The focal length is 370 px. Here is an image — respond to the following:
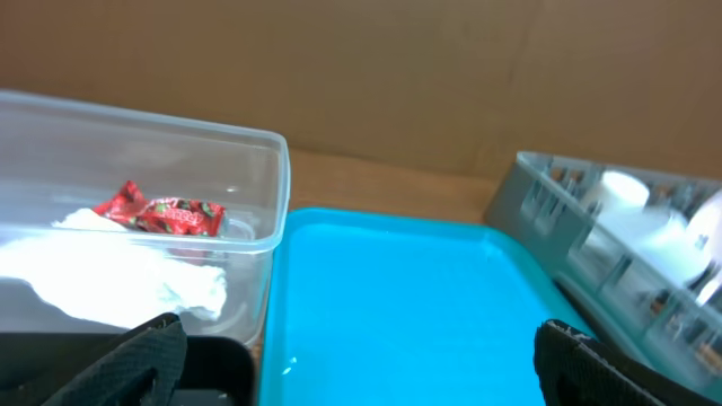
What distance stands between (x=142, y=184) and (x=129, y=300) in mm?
164

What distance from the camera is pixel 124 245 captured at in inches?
8.16

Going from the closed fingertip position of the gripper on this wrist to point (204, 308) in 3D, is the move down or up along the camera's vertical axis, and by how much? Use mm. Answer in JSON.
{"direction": "down", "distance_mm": 39}

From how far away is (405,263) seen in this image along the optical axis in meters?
0.404

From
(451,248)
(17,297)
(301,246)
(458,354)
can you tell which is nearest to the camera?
(17,297)

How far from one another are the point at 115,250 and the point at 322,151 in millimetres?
417

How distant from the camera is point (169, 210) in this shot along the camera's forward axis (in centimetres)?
30.5

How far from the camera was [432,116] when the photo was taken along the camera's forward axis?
60.7 centimetres

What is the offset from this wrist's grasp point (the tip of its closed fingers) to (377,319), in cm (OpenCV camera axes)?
(1.4, 6.9, 23.1)

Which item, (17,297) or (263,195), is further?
(263,195)

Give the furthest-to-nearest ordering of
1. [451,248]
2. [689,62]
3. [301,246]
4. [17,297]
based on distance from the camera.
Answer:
[689,62] > [451,248] > [301,246] > [17,297]

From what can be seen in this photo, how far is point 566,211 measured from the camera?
1.334 ft

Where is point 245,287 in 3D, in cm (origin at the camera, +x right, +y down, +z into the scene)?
(-8.0, 5.6, 24.9)

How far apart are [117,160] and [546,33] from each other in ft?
1.964

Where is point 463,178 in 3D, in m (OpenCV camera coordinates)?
(0.181, -0.046, 0.660)

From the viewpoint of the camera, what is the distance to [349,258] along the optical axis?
1.279 feet

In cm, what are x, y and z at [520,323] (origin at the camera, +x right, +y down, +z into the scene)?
(15.8, 11.9, 36.4)

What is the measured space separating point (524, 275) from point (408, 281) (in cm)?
15.3

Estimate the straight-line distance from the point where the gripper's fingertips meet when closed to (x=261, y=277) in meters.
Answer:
0.166

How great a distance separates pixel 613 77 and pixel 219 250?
2.234 ft

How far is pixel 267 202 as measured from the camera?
0.404 m

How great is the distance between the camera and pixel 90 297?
24.8cm

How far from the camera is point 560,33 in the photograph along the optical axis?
0.557m

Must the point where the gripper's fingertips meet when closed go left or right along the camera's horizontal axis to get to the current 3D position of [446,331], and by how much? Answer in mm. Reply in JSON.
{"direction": "right", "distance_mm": 77}

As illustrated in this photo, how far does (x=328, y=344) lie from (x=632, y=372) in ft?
0.830

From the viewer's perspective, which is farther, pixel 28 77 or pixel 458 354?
pixel 28 77

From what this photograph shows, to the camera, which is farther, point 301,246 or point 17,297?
point 301,246
